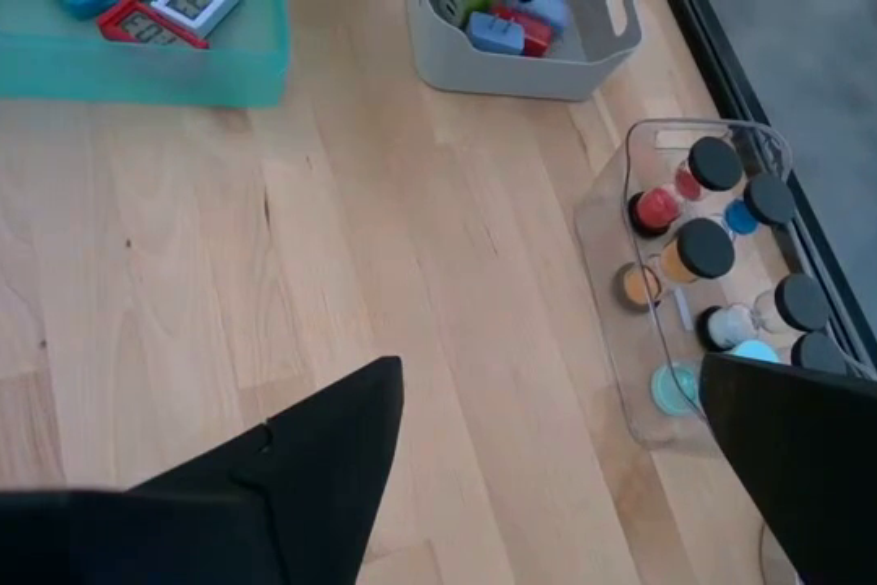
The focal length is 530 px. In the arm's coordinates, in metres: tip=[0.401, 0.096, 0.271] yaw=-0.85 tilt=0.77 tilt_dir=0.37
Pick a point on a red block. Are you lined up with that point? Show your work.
Red block: pixel (538, 31)
Spot straight below the gripper: (396, 451)
Gap right in the image ≈ 0.093 m
Gap up in the image ≈ 0.360 m
Image right, in the arm's axes = (cos(yaw), sin(yaw)) = (cos(-0.85), sin(-0.85)) = (0.660, -0.751)
Image up, in the arm's axes = (-sin(yaw), cos(yaw)) = (0.751, 0.660)
Move = gap right * image right + gap up * image up = 0.093 * (0.660, -0.751) + 0.360 * (0.751, 0.660) = (0.332, 0.168) m
Goal = tip + move = (0.401, 0.096) + (0.332, 0.168) = (0.733, 0.264) m
Length of the move = sqrt(0.332^2 + 0.168^2) = 0.372 m
Lined up (within 0.02 m)? 0.372 >= 0.02, so no
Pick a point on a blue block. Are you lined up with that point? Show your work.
Blue block: pixel (496, 34)
Spot straight below the gripper: (396, 451)
Gap right in the image ≈ 0.048 m
Gap up in the image ≈ 0.328 m
Image right, in the arm's axes = (cos(yaw), sin(yaw)) = (cos(-0.85), sin(-0.85)) = (0.660, -0.751)
Image up, in the arm's axes = (-sin(yaw), cos(yaw)) = (0.751, 0.660)
Move = gap right * image right + gap up * image up = 0.048 * (0.660, -0.751) + 0.328 * (0.751, 0.660) = (0.278, 0.180) m
Goal = tip + move = (0.401, 0.096) + (0.278, 0.180) = (0.679, 0.276) m
Length of the move = sqrt(0.278^2 + 0.180^2) = 0.331 m
Lined up (within 0.02 m)? 0.331 >= 0.02, so no
